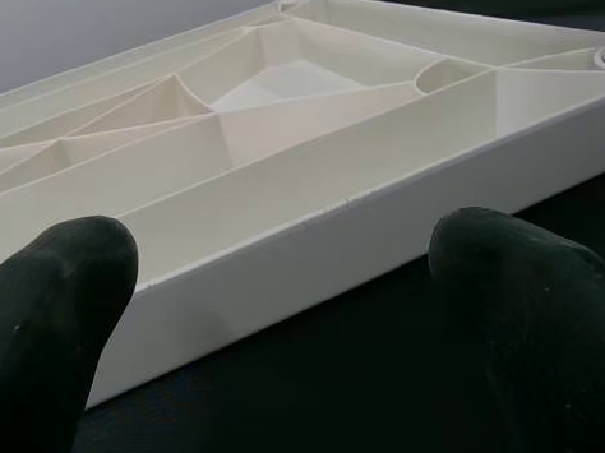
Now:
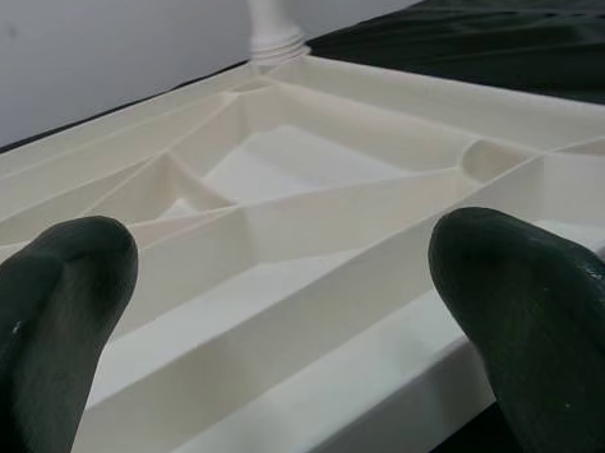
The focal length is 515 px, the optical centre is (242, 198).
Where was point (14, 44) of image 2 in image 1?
out of view
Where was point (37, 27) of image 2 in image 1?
out of view
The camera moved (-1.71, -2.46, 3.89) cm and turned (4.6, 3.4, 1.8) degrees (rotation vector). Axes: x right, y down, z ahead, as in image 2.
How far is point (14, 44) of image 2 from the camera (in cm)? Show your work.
Match in image 1: out of view, so can't triangulate
Depth ≈ 50.2 cm
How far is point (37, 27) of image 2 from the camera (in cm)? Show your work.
Match in image 1: out of view, so can't triangulate
Depth ≈ 50.5 cm
